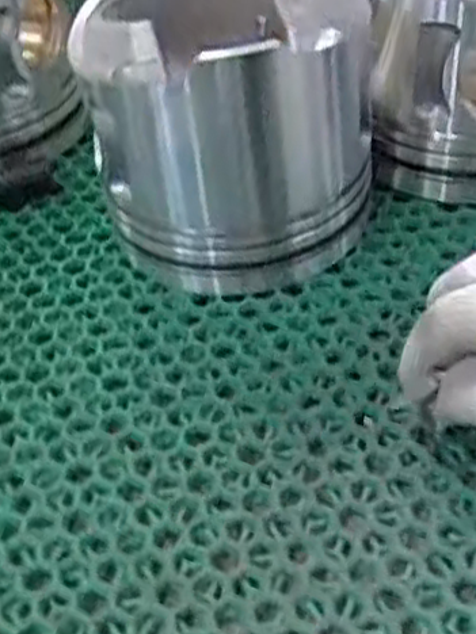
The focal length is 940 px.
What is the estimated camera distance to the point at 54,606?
11.18 inches

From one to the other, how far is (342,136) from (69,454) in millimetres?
158

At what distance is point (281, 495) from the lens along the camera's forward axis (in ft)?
1.007

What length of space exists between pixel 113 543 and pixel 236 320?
4.22 inches

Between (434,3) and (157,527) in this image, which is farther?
(434,3)

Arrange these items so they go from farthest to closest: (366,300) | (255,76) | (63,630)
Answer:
(366,300) → (255,76) → (63,630)

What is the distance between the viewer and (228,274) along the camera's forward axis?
1.235 feet

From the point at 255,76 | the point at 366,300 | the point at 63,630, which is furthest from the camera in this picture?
the point at 366,300

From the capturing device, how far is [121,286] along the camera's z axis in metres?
0.389

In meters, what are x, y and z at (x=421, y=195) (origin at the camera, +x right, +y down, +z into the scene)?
(0.078, -0.051, 0.408)

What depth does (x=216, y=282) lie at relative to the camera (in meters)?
0.378

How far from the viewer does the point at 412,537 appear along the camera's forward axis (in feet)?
0.957

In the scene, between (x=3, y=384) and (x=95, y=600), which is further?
(x=3, y=384)

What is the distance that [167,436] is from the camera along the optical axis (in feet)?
1.078

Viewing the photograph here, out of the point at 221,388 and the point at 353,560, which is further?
the point at 221,388

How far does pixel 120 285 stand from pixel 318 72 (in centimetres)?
11.5

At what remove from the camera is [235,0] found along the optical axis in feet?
1.285

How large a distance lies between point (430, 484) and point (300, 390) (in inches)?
2.40

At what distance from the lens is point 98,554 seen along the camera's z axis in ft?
0.972

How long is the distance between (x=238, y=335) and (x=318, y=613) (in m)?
0.122

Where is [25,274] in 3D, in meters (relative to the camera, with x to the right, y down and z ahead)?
(-0.089, -0.018, 0.401)

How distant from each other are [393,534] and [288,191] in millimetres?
144

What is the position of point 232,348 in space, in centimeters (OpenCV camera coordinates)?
(-0.2, 1.2, 35.7)
